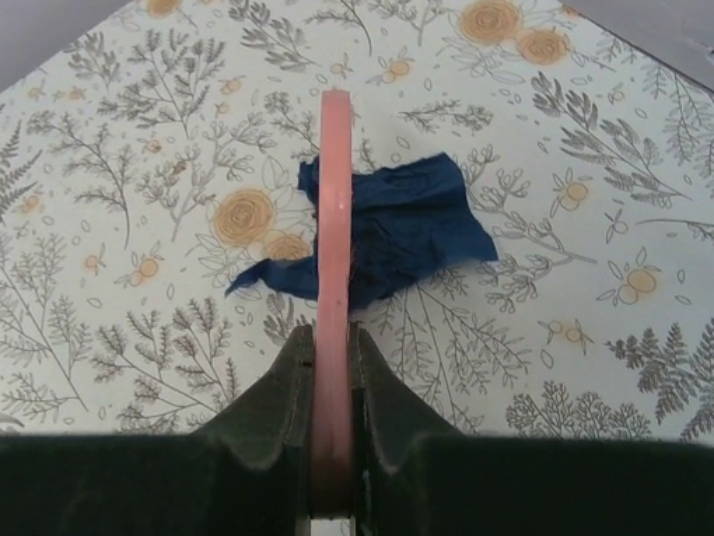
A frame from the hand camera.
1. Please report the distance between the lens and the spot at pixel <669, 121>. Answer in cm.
30.4cm
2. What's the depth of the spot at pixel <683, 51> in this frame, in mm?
319mm
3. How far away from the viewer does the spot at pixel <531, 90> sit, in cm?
33.0cm
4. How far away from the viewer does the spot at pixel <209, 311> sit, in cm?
31.1cm
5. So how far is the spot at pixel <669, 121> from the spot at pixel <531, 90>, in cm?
7.7cm
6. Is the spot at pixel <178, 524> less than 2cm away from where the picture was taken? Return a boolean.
false
